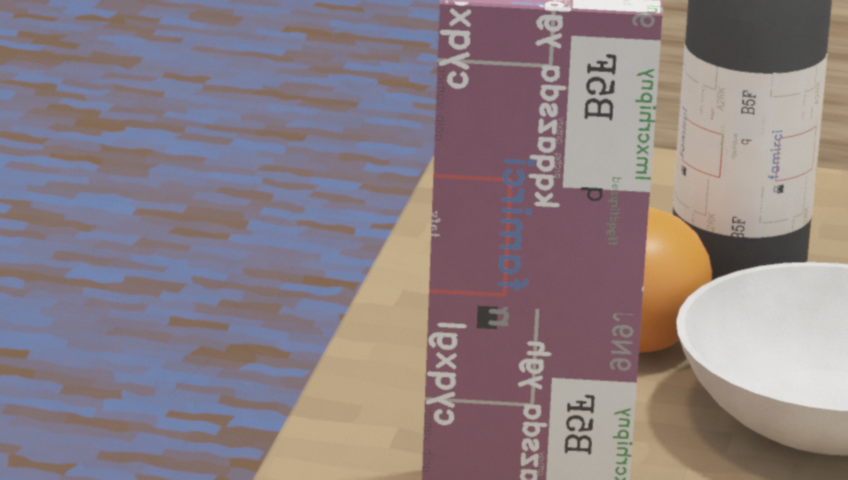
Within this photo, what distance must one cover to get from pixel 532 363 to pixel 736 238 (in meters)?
0.24

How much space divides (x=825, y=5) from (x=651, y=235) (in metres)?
0.12

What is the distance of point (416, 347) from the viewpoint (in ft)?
4.41

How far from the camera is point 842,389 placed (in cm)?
131.3

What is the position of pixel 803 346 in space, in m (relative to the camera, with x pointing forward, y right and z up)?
(1.332, 0.158, -0.044)

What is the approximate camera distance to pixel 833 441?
1.24 m

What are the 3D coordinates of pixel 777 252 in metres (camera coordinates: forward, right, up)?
(1.364, 0.151, -0.005)

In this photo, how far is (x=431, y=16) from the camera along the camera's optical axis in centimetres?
409.1

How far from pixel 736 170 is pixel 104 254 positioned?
7.033 ft

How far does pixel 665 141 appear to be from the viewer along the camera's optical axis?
171.3 cm

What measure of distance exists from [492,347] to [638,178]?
8.4 centimetres

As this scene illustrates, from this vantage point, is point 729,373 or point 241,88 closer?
point 729,373

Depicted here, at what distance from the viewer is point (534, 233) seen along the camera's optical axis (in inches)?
44.20

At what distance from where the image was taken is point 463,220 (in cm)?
112.2

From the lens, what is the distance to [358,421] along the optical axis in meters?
1.28

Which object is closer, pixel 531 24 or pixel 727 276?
pixel 531 24

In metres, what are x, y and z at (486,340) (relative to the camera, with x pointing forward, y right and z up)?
(1.142, 0.022, -0.036)

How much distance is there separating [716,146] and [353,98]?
8.233 ft

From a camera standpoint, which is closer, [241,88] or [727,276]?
[727,276]

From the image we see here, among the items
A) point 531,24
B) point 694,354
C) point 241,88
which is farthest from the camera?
point 241,88

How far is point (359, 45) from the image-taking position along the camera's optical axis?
3994 mm

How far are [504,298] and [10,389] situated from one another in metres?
2.07

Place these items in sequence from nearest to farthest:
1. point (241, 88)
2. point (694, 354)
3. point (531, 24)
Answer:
point (531, 24)
point (694, 354)
point (241, 88)
